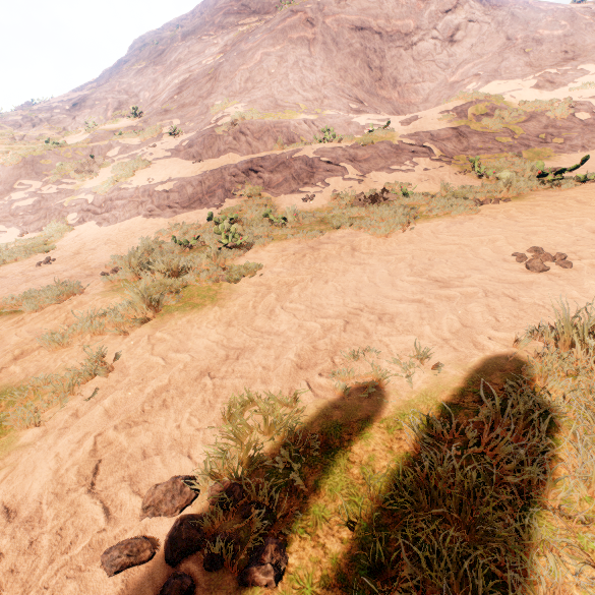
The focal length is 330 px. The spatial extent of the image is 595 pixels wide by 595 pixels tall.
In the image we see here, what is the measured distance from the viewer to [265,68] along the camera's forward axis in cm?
1683

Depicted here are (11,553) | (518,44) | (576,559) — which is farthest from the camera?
(518,44)

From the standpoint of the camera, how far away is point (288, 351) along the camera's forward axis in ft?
8.94

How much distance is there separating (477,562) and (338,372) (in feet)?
4.38

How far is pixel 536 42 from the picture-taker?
15585mm

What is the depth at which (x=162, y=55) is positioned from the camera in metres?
27.5

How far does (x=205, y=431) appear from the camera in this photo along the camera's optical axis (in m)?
1.97

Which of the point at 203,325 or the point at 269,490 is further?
the point at 203,325

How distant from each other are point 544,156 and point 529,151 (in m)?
0.47

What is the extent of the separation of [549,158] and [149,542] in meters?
13.3

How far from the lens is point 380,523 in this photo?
4.34ft

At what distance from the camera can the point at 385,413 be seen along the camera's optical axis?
1908 millimetres

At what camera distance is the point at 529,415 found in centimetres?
168

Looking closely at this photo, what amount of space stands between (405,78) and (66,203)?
17.1m

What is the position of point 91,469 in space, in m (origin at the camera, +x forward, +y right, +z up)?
(1.88, -1.17, -0.98)

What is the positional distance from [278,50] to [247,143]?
7.93 metres

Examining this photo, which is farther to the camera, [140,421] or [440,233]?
[440,233]

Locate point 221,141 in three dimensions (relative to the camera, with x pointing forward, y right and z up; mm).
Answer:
(13627, -3106, 6383)

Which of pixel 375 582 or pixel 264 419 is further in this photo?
pixel 264 419

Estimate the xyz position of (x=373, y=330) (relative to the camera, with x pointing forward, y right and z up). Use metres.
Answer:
(2.81, 0.67, -0.29)

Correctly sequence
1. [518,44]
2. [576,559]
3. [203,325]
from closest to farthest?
1. [576,559]
2. [203,325]
3. [518,44]

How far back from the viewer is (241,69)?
17.2m

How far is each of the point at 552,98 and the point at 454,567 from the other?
1665 centimetres
